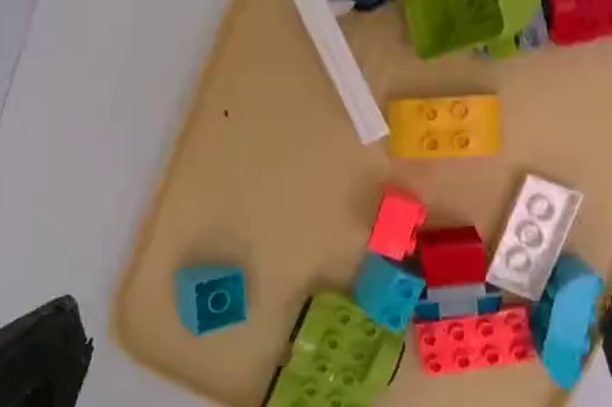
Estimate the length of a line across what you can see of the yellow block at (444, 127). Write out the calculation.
Real size ≈ 3.2 cm
Endpoints: (443, 97), (445, 156)
Apparent size = √((445 - 443)² + (156 - 97)²) = 59 px
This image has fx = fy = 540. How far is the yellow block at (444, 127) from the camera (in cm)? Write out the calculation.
Depth = focal length × real size / apparent size = 540 × 3.2 / 59 = 29.3 cm
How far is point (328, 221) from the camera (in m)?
0.320
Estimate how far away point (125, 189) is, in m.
0.337
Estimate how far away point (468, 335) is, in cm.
30.4
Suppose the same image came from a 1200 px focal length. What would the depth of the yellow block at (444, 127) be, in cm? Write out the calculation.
Depth = focal length × real size / apparent size = 1200 × 3.2 / 59 = 65.1 cm
